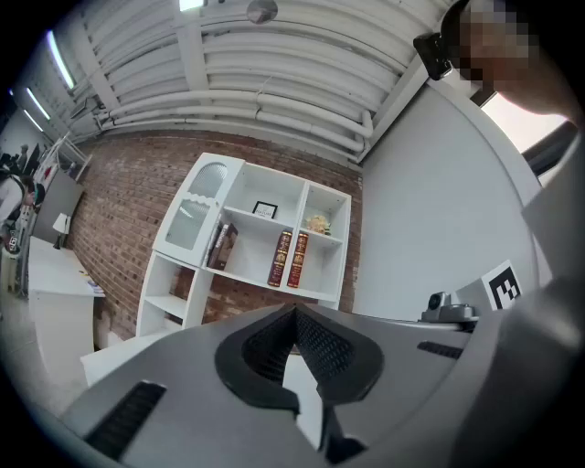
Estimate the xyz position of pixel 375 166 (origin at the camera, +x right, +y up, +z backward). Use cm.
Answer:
(80.2, 66.1, -114.5)

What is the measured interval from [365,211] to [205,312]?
151.5 cm

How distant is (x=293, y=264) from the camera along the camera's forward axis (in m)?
0.652

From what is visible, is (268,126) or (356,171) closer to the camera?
(268,126)

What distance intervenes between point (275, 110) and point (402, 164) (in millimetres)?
1132

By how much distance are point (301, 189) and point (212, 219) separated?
22.21 inches

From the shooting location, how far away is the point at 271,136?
3.946 ft

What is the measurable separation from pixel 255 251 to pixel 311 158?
41.12 inches

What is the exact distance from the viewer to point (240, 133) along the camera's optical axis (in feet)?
3.903

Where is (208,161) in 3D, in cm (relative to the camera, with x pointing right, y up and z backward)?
(-50.6, 44.5, -70.2)

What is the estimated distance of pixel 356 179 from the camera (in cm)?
131.3

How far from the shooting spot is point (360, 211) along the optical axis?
121.0 centimetres

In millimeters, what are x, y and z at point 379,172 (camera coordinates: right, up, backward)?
(788, 566, -1066)

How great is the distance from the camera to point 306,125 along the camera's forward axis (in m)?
0.971

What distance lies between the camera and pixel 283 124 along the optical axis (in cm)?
99.1

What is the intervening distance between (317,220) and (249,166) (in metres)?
0.527

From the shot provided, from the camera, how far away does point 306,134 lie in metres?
1.111

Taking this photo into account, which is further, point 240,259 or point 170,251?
point 240,259

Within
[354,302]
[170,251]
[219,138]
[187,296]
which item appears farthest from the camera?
[219,138]

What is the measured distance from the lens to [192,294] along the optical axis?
20.87 inches

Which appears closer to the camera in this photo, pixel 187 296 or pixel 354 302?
pixel 187 296

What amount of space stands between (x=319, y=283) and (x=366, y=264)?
0.421m

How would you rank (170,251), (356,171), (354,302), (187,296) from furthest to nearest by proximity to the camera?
1. (356,171)
2. (354,302)
3. (187,296)
4. (170,251)
